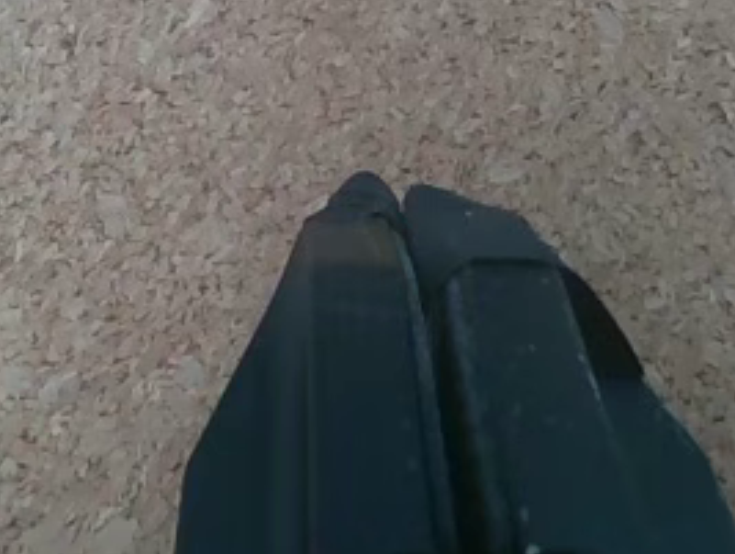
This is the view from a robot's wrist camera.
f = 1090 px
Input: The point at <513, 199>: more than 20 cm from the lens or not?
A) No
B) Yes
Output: A
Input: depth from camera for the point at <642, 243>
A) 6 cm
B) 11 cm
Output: B
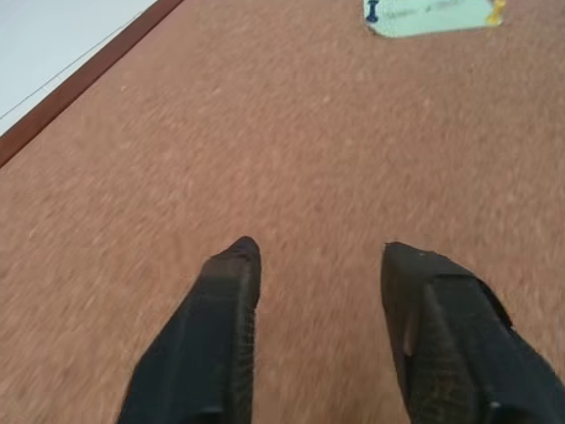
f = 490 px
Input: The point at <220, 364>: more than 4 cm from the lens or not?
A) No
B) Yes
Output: B
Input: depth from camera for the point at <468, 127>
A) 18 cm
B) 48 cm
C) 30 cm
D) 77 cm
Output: A
